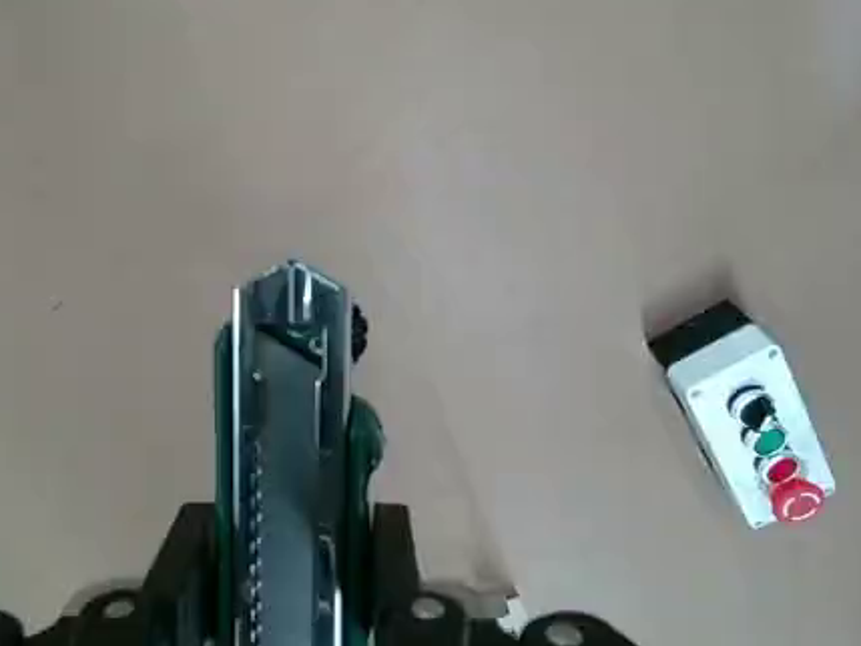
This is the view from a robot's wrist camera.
Depth check: which is nearer the camera, the button box at <741, 438> or the knife at <281, 482>? -> The knife.
Could you tell me whether the button box at <741, 438> would fit into a gap 200 mm wide? -> Yes.
Let me know the length of the button box at <741, 438>. -> About 177 mm.
